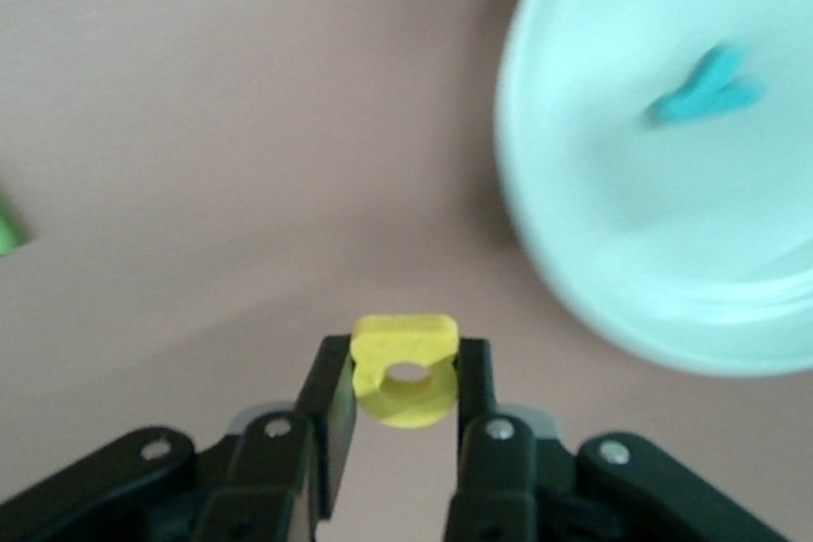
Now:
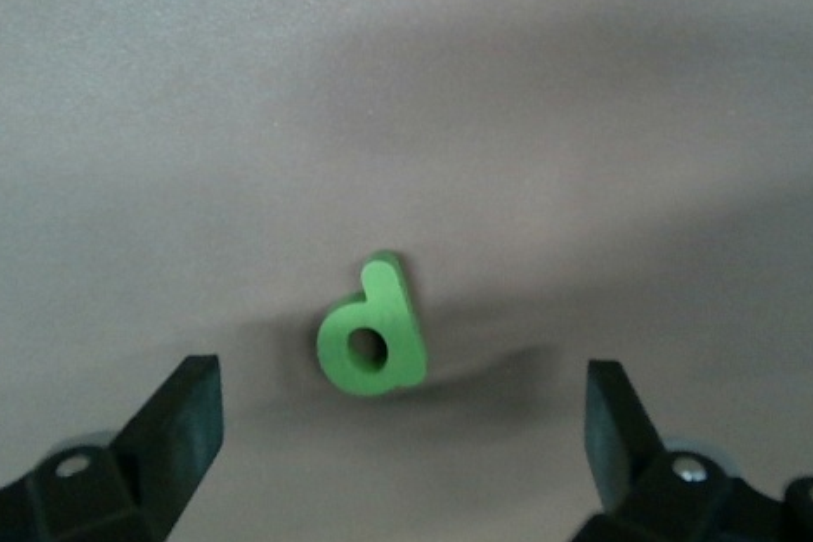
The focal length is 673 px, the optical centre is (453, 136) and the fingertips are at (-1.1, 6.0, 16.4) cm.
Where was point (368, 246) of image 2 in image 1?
out of view
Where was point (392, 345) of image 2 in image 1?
out of view
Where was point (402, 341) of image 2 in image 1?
out of view
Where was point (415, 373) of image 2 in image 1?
[5, 245]
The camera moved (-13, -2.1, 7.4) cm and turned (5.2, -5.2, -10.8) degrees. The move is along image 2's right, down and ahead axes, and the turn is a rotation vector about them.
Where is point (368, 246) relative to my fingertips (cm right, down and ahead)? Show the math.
In image 1: out of view, so can't triangulate
Depth by eye ≈ 16.3 cm
Right of the camera = (x - centre x) * depth / focal length = (368 - 453) * 16.3 / 673 = -2.1 cm
Down from the camera = (y - centre y) * depth / focal length = (246 - 136) * 16.3 / 673 = 2.7 cm
Offset = (right, down, depth) - fingertips = (-2.1, 2.7, 16.3) - (-1.1, 6.0, 16.4) = (-1.0, -3.3, -0.1) cm
Is that point where the fingertips would close? no
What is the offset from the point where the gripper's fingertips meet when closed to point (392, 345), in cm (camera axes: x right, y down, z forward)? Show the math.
In image 1: out of view, so can't triangulate
Depth by eye ≈ 15.8 cm
Right of the camera = (x - centre x) * depth / focal length = (392 - 453) * 15.8 / 673 = -1.4 cm
Down from the camera = (y - centre y) * depth / focal length = (345 - 136) * 15.8 / 673 = 4.9 cm
Offset = (right, down, depth) - fingertips = (-1.4, 4.9, 15.8) - (-1.1, 6.0, 16.4) = (-0.3, -1.1, -0.6) cm
Is that point where the fingertips would close? maybe
